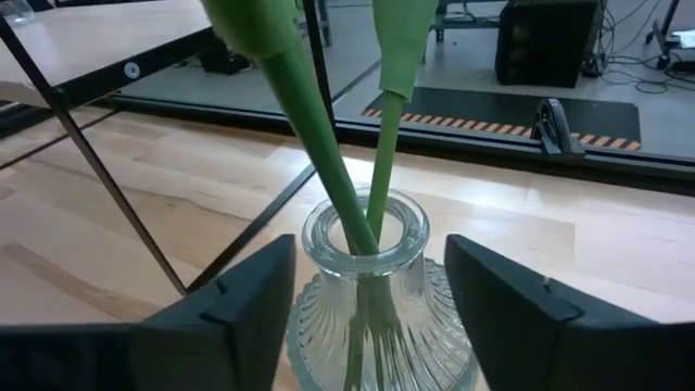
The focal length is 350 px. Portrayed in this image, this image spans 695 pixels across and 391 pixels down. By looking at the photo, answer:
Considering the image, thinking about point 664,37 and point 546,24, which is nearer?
point 546,24

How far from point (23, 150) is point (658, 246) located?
2.253ft

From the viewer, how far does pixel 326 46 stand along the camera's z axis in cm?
362.1

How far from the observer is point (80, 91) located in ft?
0.52

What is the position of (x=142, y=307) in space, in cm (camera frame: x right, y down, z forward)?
(-13.8, 7.9, 23.8)

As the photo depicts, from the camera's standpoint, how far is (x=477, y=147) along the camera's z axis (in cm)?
30.6

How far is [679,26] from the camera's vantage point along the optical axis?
2393 mm

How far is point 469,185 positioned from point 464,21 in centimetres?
287.7

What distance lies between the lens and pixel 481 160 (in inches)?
12.24

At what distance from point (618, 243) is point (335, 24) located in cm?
453.8

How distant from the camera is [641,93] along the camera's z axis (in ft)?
6.70

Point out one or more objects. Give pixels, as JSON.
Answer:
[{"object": "ribbed glass vase", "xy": [367, 293]}]

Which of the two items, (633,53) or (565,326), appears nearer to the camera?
(565,326)

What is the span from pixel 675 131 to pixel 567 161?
6.771 ft

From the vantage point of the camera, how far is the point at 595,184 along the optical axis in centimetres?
26.9

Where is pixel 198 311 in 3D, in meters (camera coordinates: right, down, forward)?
(-0.026, 0.021, 0.062)

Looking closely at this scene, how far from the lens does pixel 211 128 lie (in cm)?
44.4
